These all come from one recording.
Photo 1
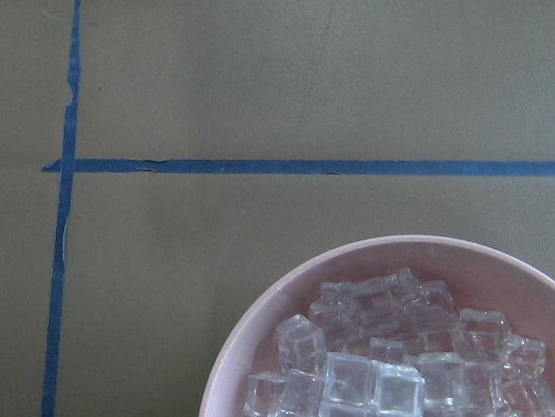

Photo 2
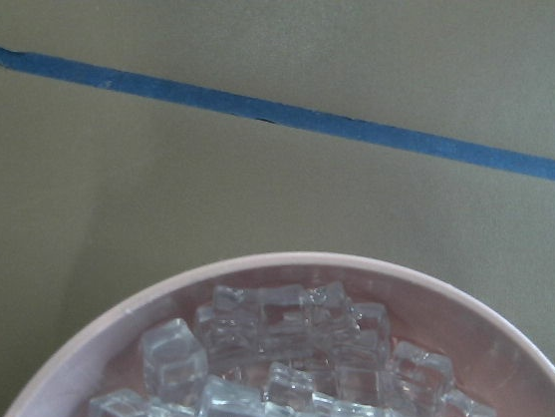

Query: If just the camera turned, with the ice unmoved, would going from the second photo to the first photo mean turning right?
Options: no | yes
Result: no
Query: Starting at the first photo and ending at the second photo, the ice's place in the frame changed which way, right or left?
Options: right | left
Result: left
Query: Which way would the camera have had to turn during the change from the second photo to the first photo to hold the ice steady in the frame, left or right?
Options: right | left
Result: right
